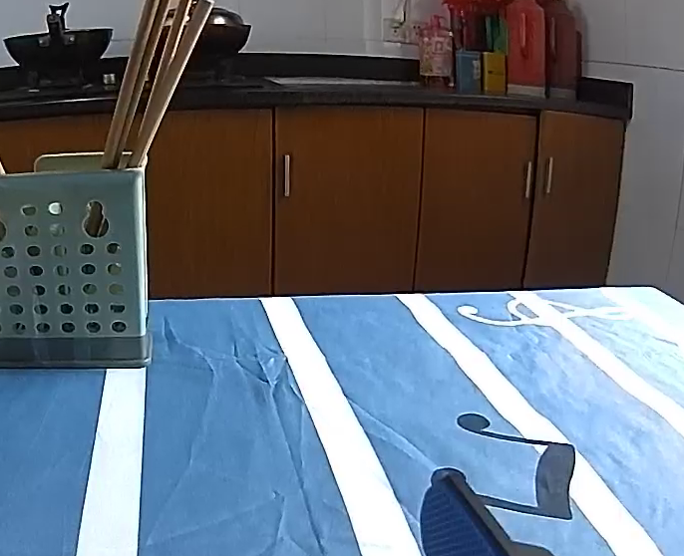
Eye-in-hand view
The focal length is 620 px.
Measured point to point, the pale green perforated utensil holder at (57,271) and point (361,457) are 0.23 m apart.
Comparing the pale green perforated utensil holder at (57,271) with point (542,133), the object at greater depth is point (542,133).
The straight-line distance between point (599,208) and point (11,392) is 1.88 m.
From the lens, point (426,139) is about 1.64 m away.
